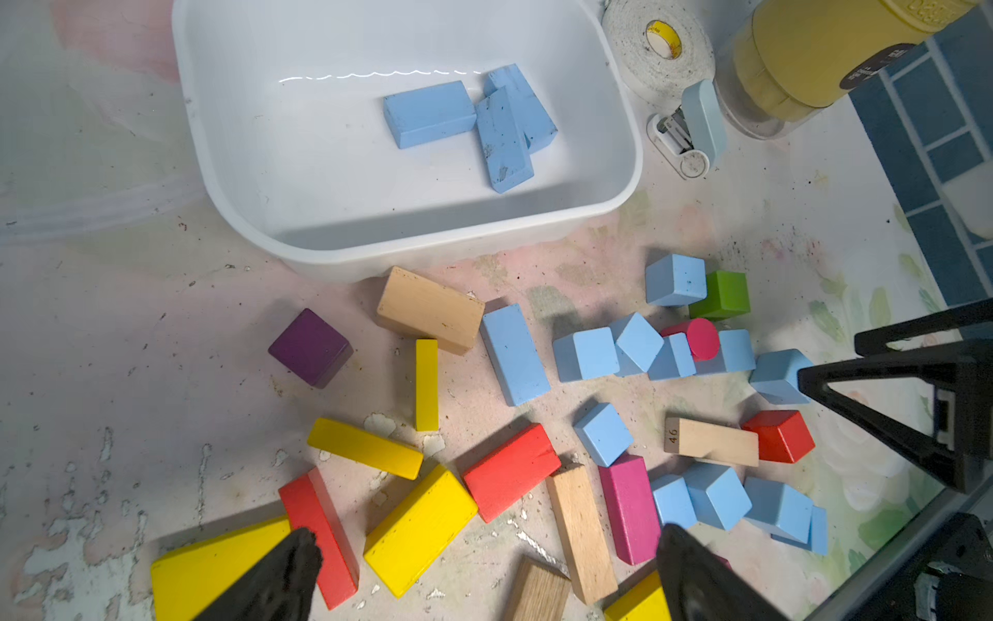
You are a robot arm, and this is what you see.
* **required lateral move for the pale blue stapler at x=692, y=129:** right
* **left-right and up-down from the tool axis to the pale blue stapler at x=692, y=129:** right by 6.8 inches and up by 3.9 inches
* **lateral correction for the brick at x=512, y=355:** right
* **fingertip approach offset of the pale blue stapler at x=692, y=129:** 10.6 inches
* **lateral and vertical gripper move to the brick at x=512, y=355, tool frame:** right by 0.7 inches and down by 1.1 inches
